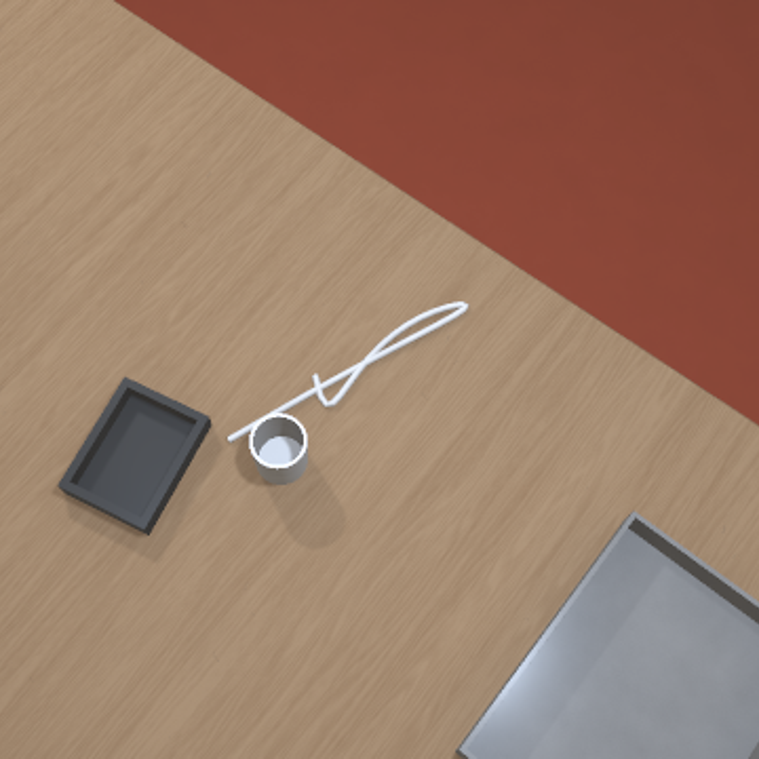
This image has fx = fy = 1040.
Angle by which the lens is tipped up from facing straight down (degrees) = 22°
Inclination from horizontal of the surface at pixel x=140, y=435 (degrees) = 0°
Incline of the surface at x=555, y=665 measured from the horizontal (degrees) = 0°
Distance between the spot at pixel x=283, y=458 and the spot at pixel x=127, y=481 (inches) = 4 inches
